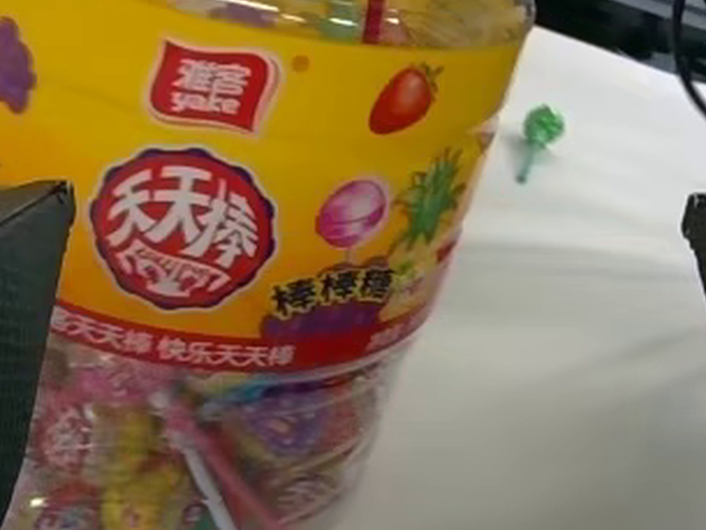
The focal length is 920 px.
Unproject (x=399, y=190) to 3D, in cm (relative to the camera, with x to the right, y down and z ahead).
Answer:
(0.8, -1.3, 15.7)

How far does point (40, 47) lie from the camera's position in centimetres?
12.8

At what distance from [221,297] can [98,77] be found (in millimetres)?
42

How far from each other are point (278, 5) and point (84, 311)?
0.058 meters

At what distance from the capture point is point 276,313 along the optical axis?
0.158 m

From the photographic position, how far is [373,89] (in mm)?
140

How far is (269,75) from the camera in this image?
5.12 inches

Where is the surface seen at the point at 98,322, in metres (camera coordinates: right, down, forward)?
(-0.041, 0.009, 0.149)

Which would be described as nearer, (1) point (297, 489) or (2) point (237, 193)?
(2) point (237, 193)

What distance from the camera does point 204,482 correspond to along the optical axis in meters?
0.192

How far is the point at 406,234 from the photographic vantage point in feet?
0.549

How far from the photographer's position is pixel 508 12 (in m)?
0.159

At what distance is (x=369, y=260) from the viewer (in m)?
0.163

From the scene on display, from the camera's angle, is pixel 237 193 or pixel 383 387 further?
pixel 383 387

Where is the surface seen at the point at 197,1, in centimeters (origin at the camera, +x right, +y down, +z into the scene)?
(-2.2, -3.7, 12.5)

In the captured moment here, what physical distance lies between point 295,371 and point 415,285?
1.15 inches

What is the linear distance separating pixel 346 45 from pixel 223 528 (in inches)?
4.70

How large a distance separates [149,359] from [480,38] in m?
0.078

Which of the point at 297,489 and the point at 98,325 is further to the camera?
the point at 297,489

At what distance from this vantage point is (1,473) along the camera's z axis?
0.082 metres

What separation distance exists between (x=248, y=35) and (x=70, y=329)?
2.30 inches
